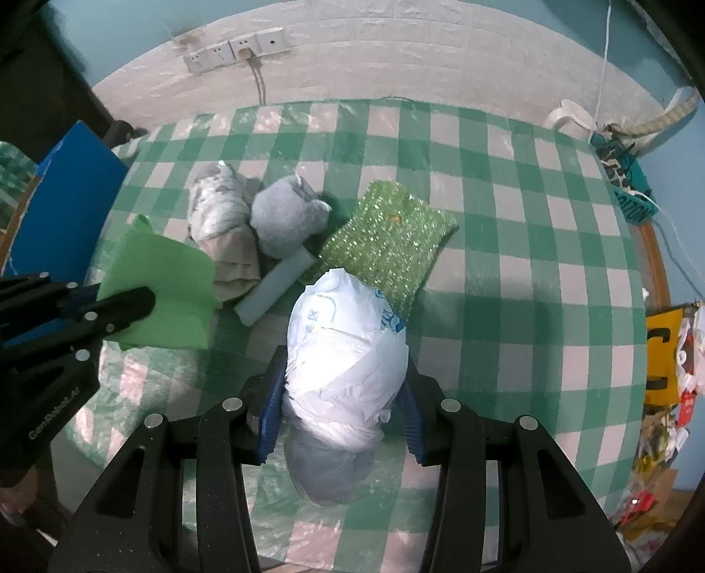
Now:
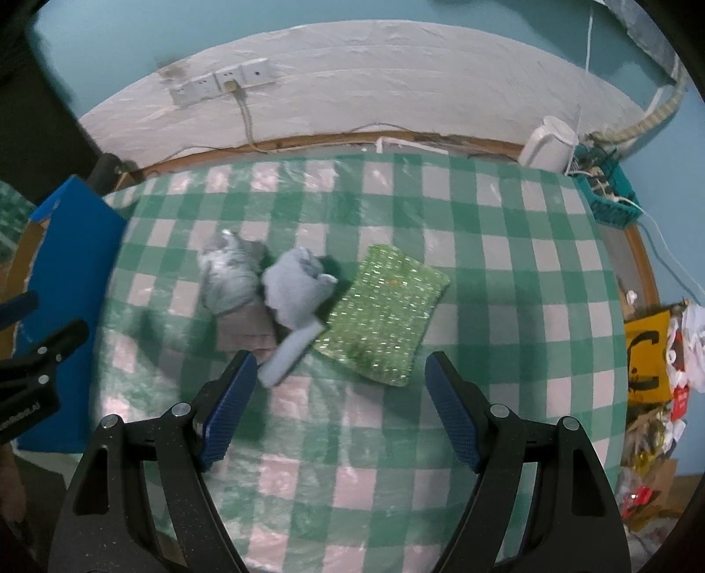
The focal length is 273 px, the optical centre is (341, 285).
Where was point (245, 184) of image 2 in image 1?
[247, 127]
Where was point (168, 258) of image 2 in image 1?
[163, 198]
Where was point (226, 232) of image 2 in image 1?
[220, 162]
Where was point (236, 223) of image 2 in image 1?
[234, 162]
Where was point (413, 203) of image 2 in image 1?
[419, 147]
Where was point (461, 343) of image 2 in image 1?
[469, 292]
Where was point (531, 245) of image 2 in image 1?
[546, 200]
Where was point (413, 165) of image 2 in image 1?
[420, 112]
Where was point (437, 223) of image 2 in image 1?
[444, 168]
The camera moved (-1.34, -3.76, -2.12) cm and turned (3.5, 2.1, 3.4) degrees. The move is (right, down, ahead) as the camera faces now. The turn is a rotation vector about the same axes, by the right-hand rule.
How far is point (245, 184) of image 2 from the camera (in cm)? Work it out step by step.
Same point in image 1: (247, 127)
Lens distortion: too large to triangulate
Depth by eye ≈ 27.1 cm
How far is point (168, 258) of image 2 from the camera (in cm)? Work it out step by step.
Same point in image 1: (163, 198)
Lens distortion: too large to triangulate
Depth by eye ≈ 25.2 cm
